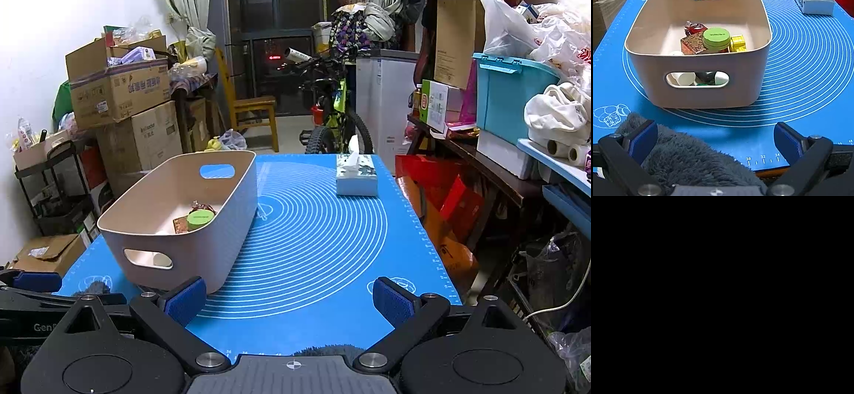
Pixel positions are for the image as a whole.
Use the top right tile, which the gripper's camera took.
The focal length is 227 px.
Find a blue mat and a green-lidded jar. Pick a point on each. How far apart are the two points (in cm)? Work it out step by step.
Blue mat: pixel (823, 60), depth ≈ 43.0 cm
Green-lidded jar: pixel (716, 38), depth ≈ 39.5 cm
Offset across the image ≈ 22.2 cm
Depth offset = 43.0 - 39.5 = 3.5 cm
Distance = √(offset across the image² + depth offset²) = √(22.2² + 3.5²) = 22.5 cm
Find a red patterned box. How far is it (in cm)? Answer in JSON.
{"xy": [691, 45], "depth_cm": 41.3}
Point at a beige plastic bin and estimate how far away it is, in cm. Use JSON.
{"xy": [700, 89], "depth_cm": 30.9}
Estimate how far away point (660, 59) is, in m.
0.27
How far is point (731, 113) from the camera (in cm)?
34.5
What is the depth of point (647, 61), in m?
0.28
